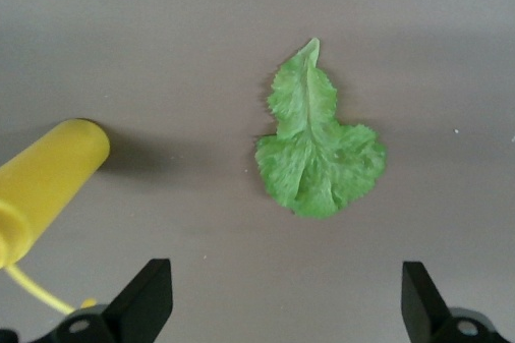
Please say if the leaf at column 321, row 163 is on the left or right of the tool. right
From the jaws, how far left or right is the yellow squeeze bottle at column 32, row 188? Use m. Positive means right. -0.161
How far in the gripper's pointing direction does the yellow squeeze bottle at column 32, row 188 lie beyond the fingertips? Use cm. 7.6
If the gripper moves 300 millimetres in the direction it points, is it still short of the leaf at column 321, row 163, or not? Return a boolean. false
